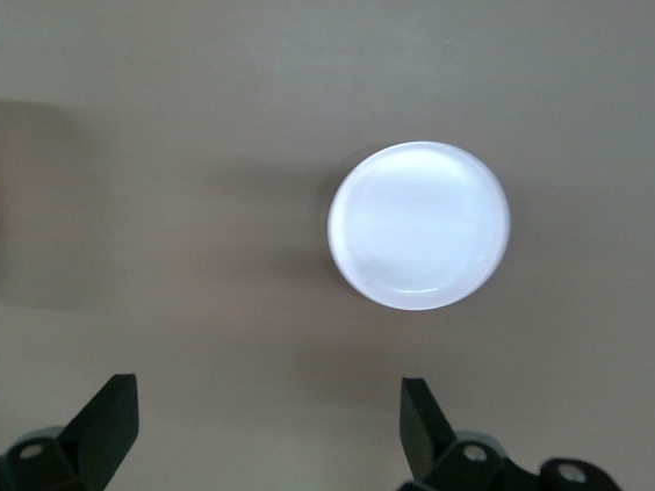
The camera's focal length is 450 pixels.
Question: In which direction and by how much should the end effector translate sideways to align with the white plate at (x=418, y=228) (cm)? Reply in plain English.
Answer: Taken left-right from the claw, the white plate at (x=418, y=228) is located 13.8 cm to the right.

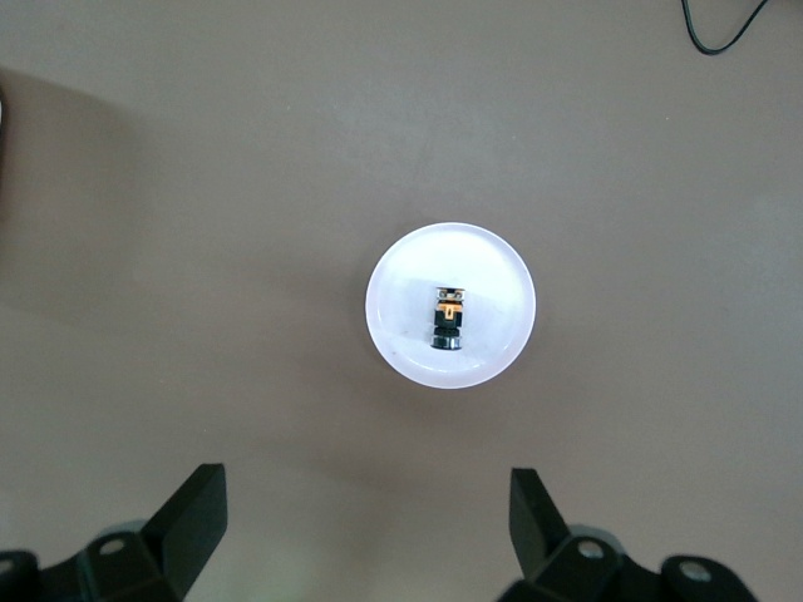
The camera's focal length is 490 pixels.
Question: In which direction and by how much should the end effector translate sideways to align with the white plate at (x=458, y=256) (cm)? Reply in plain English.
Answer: Taken left-right from the claw, the white plate is located 7.3 cm to the right.

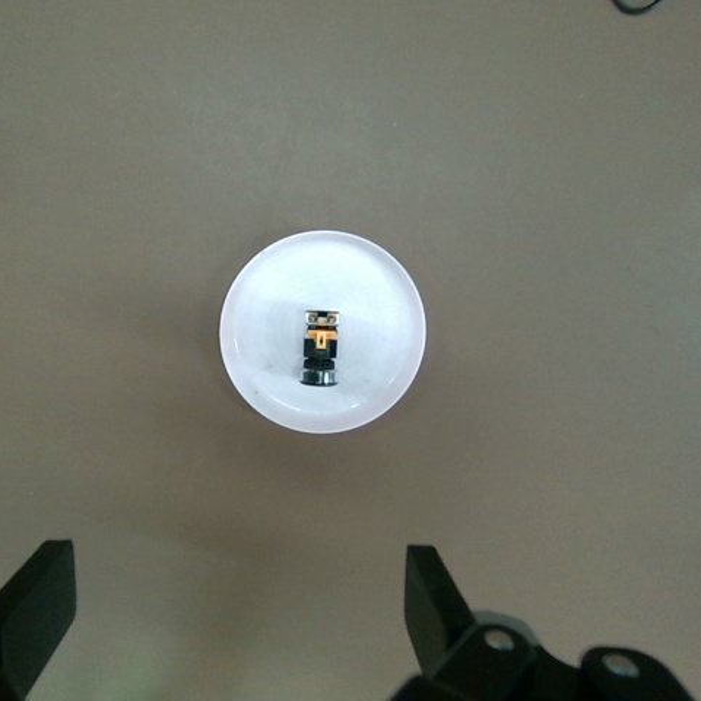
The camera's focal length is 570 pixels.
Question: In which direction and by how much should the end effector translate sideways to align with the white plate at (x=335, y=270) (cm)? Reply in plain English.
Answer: Taken left-right from the claw, the white plate is located 6.1 cm to the right.

